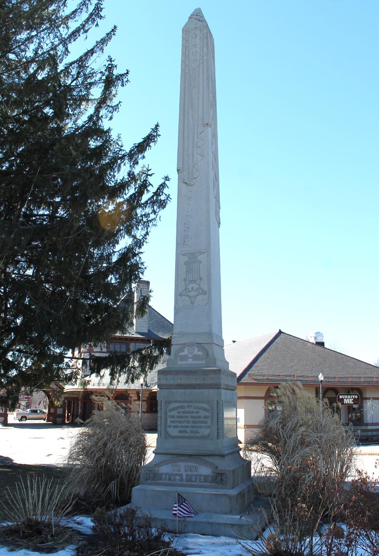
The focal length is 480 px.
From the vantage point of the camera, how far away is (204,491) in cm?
637

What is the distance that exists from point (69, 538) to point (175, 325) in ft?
10.9

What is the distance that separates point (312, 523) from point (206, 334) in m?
3.19

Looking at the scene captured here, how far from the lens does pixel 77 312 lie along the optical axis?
10078mm

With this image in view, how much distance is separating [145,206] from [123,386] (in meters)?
22.5

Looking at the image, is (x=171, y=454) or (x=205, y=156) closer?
(x=171, y=454)

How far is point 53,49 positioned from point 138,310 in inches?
263

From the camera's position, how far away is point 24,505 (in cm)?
686

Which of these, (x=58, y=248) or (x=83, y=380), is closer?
(x=58, y=248)

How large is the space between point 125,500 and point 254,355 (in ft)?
63.9

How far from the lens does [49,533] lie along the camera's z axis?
17.7 ft

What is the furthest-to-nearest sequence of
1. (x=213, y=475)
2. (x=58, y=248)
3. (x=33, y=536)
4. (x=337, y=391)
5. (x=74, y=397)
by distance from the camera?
(x=74, y=397), (x=337, y=391), (x=58, y=248), (x=213, y=475), (x=33, y=536)

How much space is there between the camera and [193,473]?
664 cm

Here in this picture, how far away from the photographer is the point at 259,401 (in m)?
24.1

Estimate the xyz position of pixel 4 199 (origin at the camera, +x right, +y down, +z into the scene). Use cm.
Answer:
(-388, -165, 1006)

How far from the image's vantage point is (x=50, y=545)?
512 cm

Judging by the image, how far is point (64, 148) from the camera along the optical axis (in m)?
9.72

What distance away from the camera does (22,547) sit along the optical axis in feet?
16.6

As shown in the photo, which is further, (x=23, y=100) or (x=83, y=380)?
(x=83, y=380)

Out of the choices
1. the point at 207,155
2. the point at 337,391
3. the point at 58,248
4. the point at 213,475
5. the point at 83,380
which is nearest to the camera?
the point at 213,475

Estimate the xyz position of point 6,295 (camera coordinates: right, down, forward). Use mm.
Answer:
(-3956, 372, 10352)

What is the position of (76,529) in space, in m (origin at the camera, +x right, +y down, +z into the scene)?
(-1.37, 3.04, 5.79)

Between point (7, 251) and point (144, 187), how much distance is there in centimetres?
400
